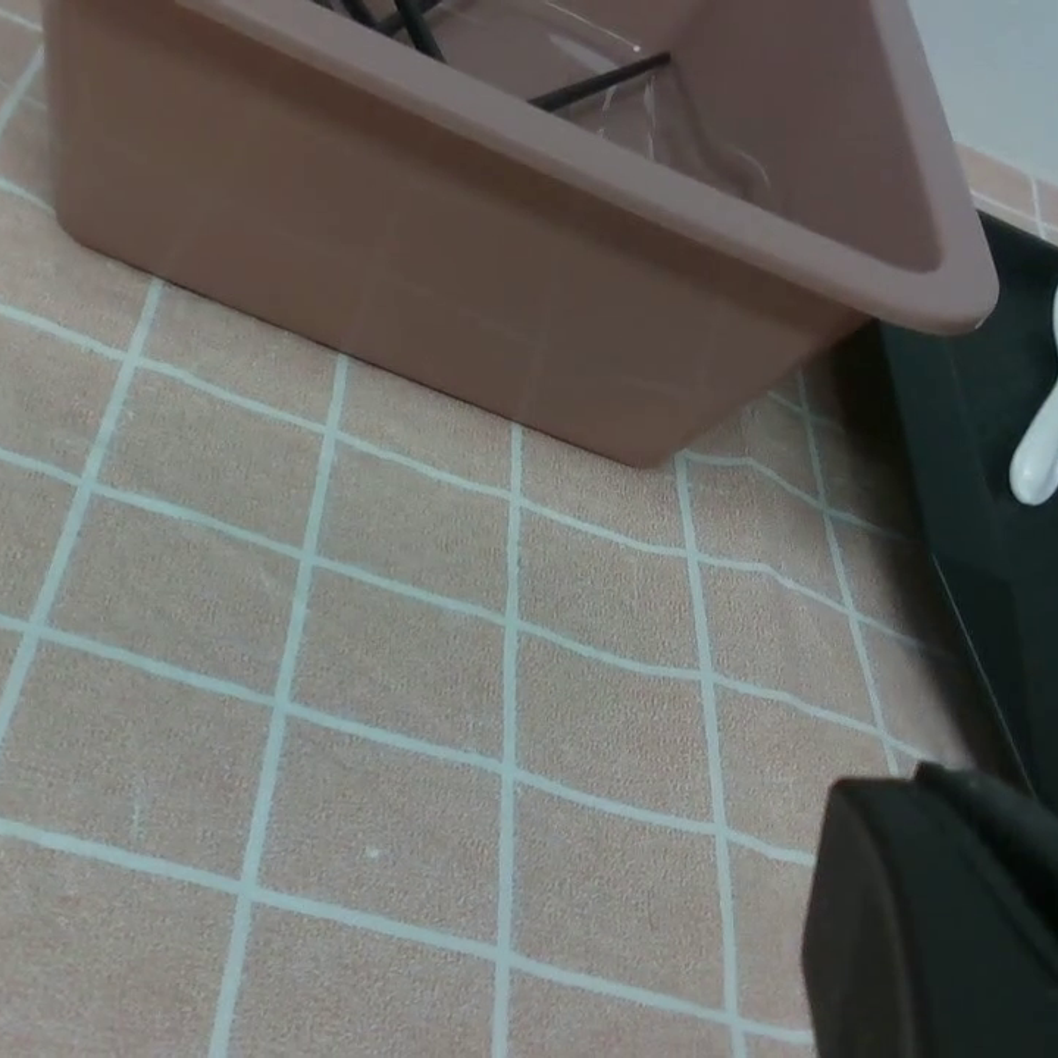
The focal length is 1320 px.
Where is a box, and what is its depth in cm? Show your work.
Position in the image: (400, 250)
Edge pixels: (68, 232), (982, 232)
Span in pixels = 982 - 68 = 914 px
Real span ≈ 20.5 cm
Depth = focal length × real span / span in pixels = 1320 × 20.5 / 914 = 29.6 cm
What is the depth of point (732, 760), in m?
0.284
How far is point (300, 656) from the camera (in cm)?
25.9
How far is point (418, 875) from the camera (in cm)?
23.7
